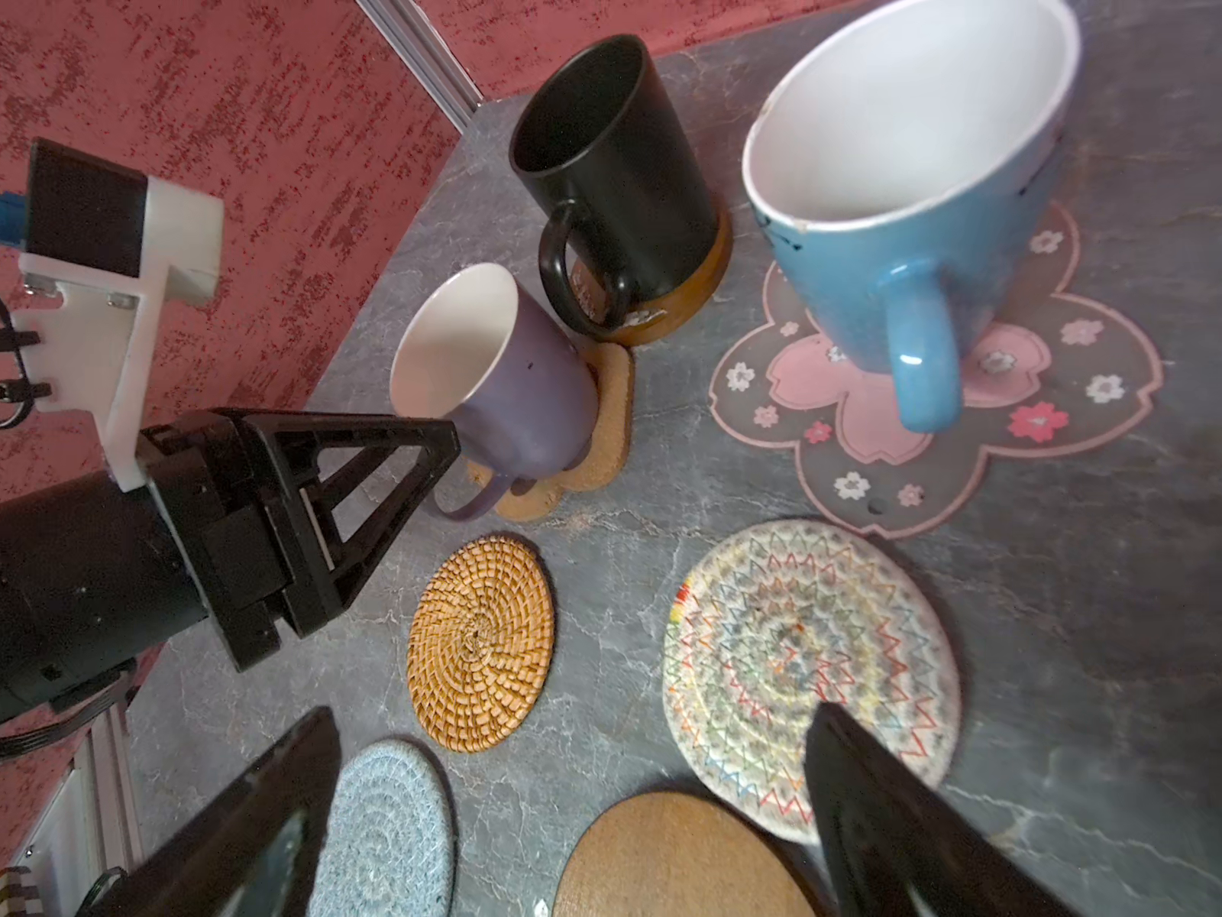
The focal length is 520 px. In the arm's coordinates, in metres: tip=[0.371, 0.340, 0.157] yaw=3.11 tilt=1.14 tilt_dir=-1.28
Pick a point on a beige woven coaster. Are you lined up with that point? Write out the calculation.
Beige woven coaster: pixel (479, 654)
Spot straight below the gripper: (770, 766)
Error right in the image ≈ -0.144 m
Error up in the image ≈ 0.053 m
Image right, in the arm's axes = (cos(yaw), sin(yaw)) = (cos(3.11), sin(3.11)) = (-1.000, 0.032)
Image up, in the arm's axes = (-sin(yaw), cos(yaw)) = (-0.032, -1.000)
Move = error right × image right + error up × image up = -0.144 × (-1.000, 0.032) + 0.053 × (-0.032, -1.000) = (0.142, -0.058) m
New position = tip + move = (0.371, 0.340) + (0.142, -0.058) = (0.513, 0.282) m
Distance to move = √(0.142² + (-0.058)²) = 0.153 m
Lined up (within 0.02 m)? 0.153 ≥ 0.02, so no
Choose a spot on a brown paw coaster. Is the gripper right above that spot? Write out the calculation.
Brown paw coaster: pixel (530, 501)
Spot straight below the gripper: (770, 766)
Error right in the image ≈ -0.108 m
Error up in the image ≈ 0.129 m
Image right, in the arm's axes = (cos(yaw), sin(yaw)) = (cos(3.11), sin(3.11)) = (-1.000, 0.032)
Image up, in the arm's axes = (-sin(yaw), cos(yaw)) = (-0.032, -1.000)
Move = error right × image right + error up × image up = -0.108 × (-1.000, 0.032) + 0.129 × (-0.032, -1.000) = (0.104, -0.132) m
New position = tip + move = (0.371, 0.340) + (0.104, -0.132) = (0.475, 0.208) m
Distance to move = √(0.104² + (-0.132)²) = 0.168 m
Lined up (within 0.02 m)? 0.168 ≥ 0.02, so no
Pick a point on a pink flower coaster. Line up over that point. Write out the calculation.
Pink flower coaster: pixel (1059, 374)
Spot straight below the gripper: (770, 766)
Error right in the image ≈ 0.130 m
Error up in the image ≈ 0.111 m
Image right, in the arm's axes = (cos(yaw), sin(yaw)) = (cos(3.11), sin(3.11)) = (-1.000, 0.032)
Image up, in the arm's axes = (-sin(yaw), cos(yaw)) = (-0.032, -1.000)
Move = error right × image right + error up × image up = 0.130 × (-1.000, 0.032) + 0.111 × (-0.032, -1.000) = (-0.134, -0.107) m
New position = tip + move = (0.371, 0.340) + (-0.134, -0.107) = (0.237, 0.233) m
Distance to move = √((-0.134)² + (-0.107)²) = 0.171 m
Already lined up (within 0.02 m)? 0.171 ≥ 0.02, so no
